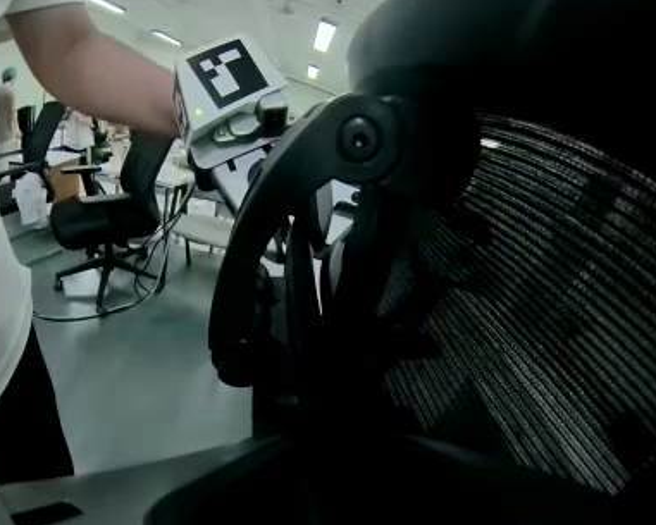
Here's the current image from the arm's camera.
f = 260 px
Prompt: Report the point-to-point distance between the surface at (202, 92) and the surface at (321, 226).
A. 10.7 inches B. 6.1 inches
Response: B.

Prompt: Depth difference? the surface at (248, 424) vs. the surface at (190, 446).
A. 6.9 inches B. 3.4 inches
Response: A.

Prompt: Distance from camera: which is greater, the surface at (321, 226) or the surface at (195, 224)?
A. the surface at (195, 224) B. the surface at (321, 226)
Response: A.

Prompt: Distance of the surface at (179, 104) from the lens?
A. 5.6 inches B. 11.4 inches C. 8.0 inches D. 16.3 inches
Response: C.

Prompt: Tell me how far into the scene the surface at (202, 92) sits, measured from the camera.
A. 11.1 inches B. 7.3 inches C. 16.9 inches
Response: B.

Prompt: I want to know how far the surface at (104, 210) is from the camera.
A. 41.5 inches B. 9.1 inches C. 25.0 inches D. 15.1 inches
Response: A.

